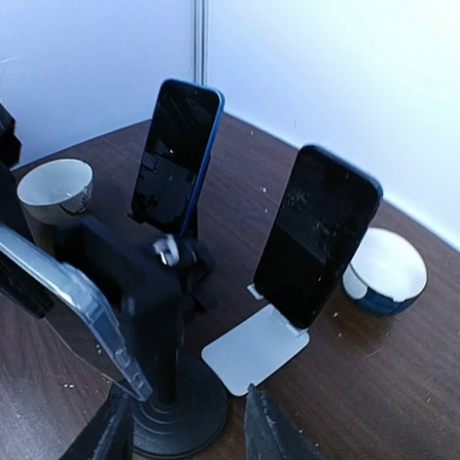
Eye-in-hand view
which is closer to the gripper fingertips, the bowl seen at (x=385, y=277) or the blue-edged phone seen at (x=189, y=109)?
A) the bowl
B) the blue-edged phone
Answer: B
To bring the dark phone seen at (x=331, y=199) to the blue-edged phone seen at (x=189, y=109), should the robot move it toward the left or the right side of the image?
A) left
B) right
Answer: A
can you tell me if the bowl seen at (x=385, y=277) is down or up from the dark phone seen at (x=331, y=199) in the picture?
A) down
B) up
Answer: A
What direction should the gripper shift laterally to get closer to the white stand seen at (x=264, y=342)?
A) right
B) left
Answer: A
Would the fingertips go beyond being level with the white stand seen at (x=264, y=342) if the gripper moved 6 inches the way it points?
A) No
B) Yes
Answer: A
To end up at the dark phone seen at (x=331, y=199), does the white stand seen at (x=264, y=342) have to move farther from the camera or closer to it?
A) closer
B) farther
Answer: A
